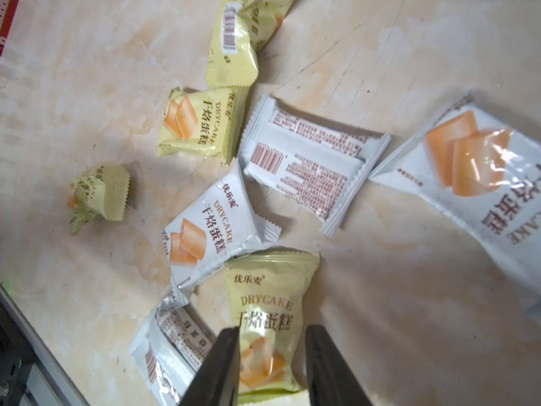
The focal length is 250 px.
Find the gripper displacement, left-right and up-down in the camera view, that aligns it with the yellow cookie packet at [253, 5].
left 0.4 inches / up 4.8 inches
Fingertips to the white barcode-up packet at [312, 162]: how far?
3.4 inches
Tell me the distance between the camera and the yellow cookie packet at [253, 5].
5.9 inches
